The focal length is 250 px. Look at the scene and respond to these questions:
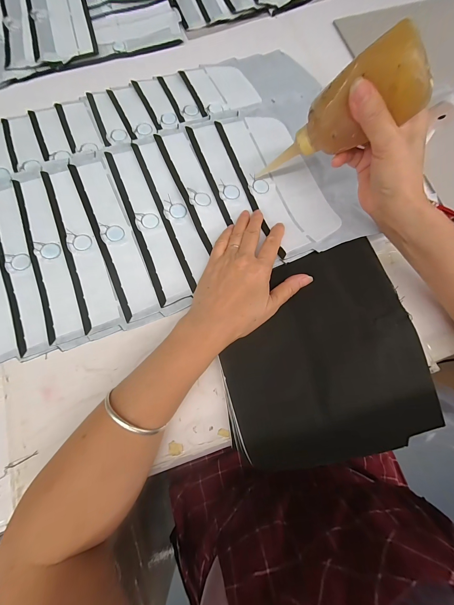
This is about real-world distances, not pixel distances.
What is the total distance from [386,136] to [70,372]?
39.7 centimetres

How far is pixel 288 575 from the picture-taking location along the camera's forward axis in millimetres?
209

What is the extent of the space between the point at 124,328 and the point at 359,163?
0.334 meters

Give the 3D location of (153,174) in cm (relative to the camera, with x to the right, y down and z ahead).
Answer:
(-9.9, -17.3, 33.3)

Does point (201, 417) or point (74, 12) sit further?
point (74, 12)

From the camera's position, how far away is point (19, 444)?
25.3cm

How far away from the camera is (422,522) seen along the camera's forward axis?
224 millimetres

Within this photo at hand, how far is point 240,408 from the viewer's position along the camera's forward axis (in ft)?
0.841

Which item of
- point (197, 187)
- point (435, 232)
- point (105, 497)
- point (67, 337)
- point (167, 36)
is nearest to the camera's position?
point (105, 497)

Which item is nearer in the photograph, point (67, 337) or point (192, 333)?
point (192, 333)

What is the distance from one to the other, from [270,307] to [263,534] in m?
0.230

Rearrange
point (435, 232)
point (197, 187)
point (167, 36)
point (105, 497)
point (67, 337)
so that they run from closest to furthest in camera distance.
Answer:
1. point (105, 497)
2. point (435, 232)
3. point (67, 337)
4. point (197, 187)
5. point (167, 36)

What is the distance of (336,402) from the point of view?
0.254 meters

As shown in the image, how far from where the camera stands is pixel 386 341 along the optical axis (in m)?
0.256

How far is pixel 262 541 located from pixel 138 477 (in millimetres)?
142

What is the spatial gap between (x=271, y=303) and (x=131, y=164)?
0.880 feet

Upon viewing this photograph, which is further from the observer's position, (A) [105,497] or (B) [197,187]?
(B) [197,187]

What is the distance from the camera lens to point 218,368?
0.900ft

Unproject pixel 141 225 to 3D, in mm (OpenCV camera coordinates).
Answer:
(-111, -100, 320)

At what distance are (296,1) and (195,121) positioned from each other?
363 mm

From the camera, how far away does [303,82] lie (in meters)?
0.387

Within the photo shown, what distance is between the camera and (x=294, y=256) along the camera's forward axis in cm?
29.4

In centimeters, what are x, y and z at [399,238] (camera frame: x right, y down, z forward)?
(19.2, -7.2, 27.4)
